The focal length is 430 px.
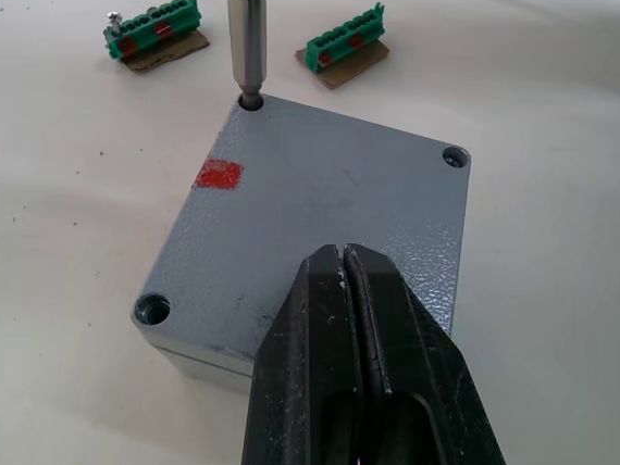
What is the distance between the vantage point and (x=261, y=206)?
110 millimetres

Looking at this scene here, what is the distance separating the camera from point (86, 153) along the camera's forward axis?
0.578 ft

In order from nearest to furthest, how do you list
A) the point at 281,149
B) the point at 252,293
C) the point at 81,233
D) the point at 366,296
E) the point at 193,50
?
the point at 366,296
the point at 252,293
the point at 281,149
the point at 81,233
the point at 193,50

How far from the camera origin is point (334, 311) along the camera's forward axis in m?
0.07

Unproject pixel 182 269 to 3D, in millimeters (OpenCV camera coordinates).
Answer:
(-30, 9, 100)

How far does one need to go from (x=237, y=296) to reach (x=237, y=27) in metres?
0.07

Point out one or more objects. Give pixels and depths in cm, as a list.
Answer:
- lid (322, 185): 11.5 cm

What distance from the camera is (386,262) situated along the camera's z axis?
0.294 feet

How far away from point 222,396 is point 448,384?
9.6 centimetres

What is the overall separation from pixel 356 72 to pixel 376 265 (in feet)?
0.50

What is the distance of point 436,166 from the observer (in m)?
0.12

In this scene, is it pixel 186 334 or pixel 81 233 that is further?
pixel 81 233

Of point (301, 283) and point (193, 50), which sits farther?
point (193, 50)

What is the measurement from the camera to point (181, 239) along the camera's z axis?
0.10 meters

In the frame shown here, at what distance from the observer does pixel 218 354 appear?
94mm

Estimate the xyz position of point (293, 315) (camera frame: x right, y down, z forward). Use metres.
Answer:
(-0.003, 0.014, 0.073)

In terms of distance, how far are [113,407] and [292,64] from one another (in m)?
0.17

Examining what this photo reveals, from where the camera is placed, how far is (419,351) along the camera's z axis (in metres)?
0.06
